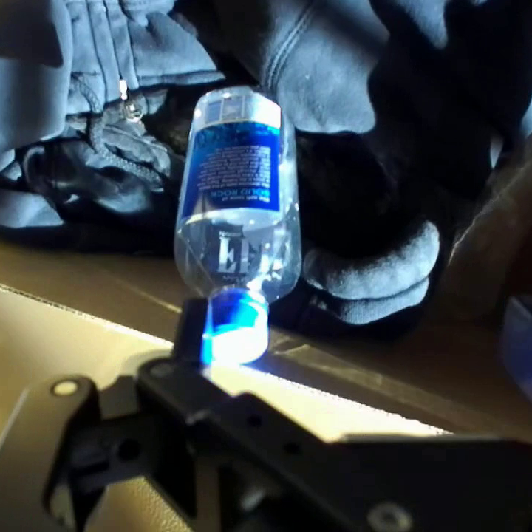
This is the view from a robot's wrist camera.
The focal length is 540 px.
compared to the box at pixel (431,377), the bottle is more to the left in this shot.
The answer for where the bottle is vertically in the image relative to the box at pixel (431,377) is up.
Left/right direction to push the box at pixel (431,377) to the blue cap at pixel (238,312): left.
